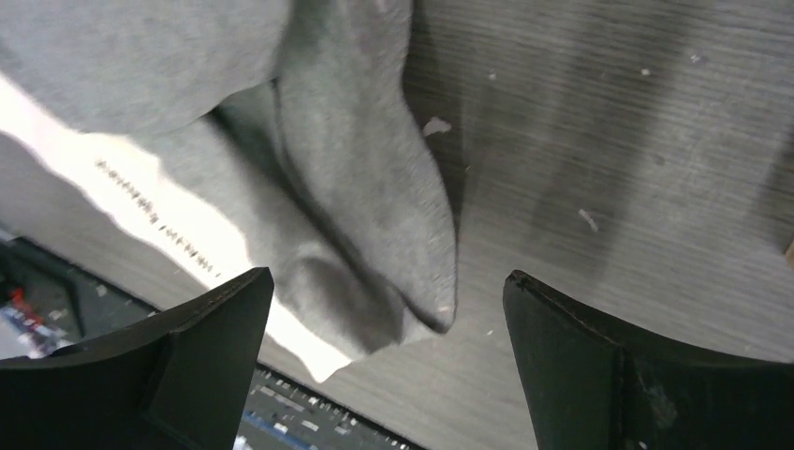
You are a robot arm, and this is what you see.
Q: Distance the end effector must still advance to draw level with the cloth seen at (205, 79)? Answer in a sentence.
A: The gripper's remaining advance to be level with the cloth seen at (205, 79) is 65 mm.
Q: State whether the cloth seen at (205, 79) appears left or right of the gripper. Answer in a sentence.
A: To bring the tool in line with the cloth seen at (205, 79), nudge it left.
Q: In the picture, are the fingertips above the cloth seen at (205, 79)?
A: No.
